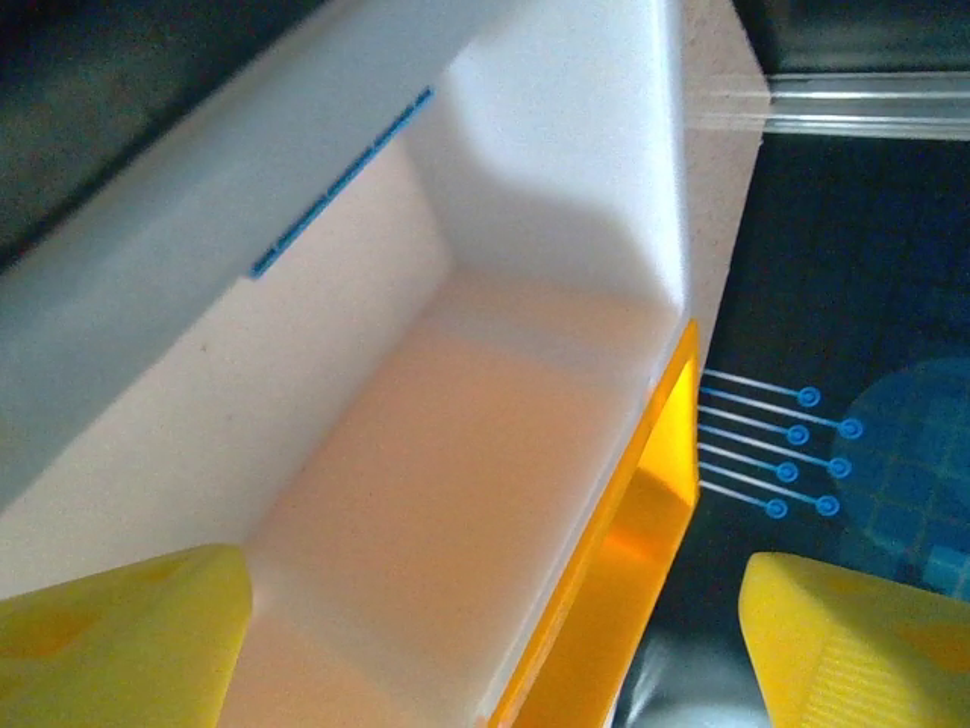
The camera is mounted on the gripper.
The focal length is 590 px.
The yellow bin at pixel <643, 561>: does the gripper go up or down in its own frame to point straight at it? down
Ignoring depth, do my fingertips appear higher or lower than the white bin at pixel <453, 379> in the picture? lower
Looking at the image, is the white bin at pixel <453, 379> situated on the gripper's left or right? left
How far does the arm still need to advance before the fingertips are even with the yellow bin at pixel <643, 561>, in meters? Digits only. 0.11
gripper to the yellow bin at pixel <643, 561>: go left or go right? right
